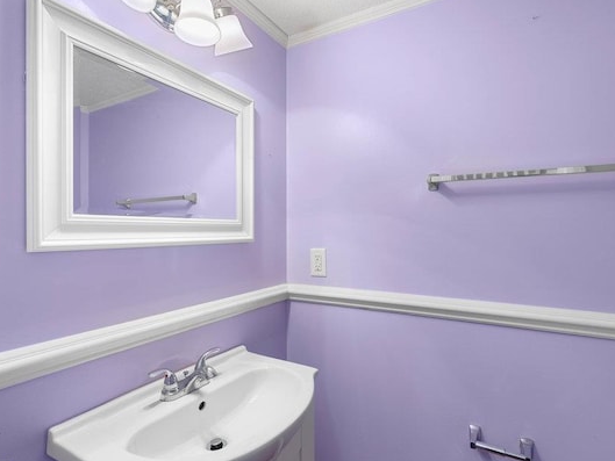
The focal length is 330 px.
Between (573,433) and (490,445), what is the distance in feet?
0.77

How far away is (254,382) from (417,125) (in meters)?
1.04

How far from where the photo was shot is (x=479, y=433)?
1.05 meters

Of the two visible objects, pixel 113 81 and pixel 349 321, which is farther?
pixel 349 321

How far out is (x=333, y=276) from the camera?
134 centimetres

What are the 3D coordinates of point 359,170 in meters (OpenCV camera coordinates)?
(0.20, -0.23, 1.28)

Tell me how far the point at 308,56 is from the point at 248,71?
1.01 ft

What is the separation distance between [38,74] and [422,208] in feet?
3.59

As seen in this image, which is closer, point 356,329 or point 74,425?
point 74,425

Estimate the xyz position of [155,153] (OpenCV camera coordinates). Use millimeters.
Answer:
(-439, -221, 960)

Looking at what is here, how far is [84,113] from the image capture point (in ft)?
2.54

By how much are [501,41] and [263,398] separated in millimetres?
1353

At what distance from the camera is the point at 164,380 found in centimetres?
88

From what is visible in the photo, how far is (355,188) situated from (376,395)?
31.4 inches

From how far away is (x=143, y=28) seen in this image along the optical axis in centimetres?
90

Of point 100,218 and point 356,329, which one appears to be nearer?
point 100,218

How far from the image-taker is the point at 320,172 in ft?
4.51

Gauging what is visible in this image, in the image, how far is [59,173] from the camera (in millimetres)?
722

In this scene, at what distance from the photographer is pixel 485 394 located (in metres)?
1.05

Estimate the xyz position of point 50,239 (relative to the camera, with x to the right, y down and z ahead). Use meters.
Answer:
(-0.54, 0.02, 0.70)

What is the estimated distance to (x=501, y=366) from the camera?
103 cm
